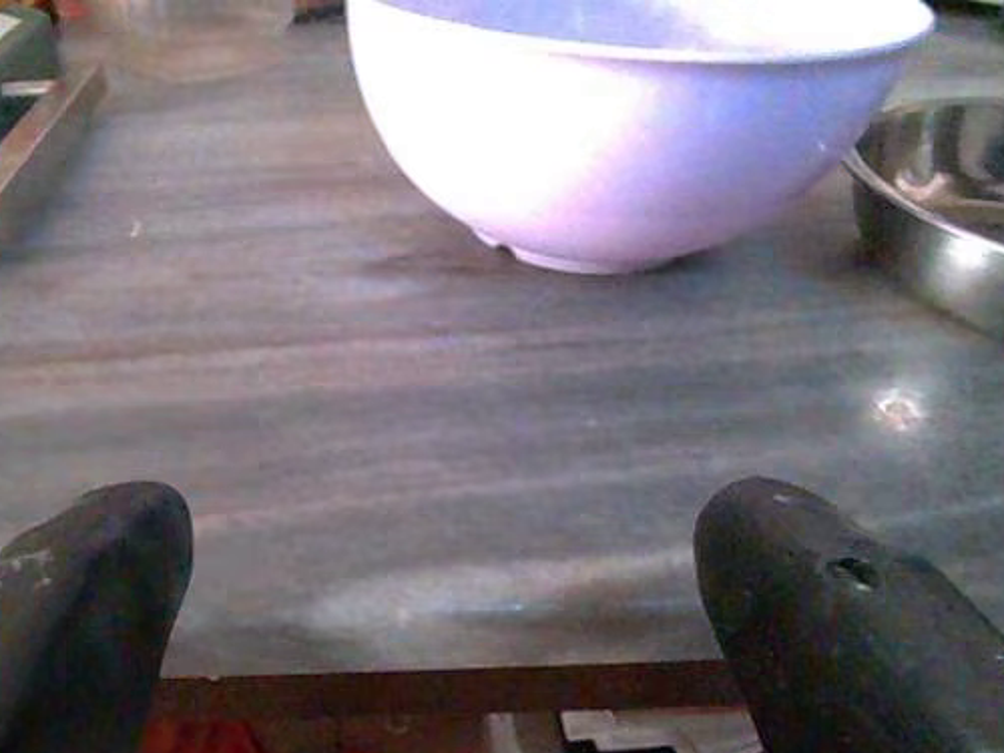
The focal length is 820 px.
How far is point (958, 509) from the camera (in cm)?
14.9
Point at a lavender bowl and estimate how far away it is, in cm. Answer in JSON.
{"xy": [627, 119], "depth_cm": 15.7}
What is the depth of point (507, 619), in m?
0.132
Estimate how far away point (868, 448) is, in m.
0.163
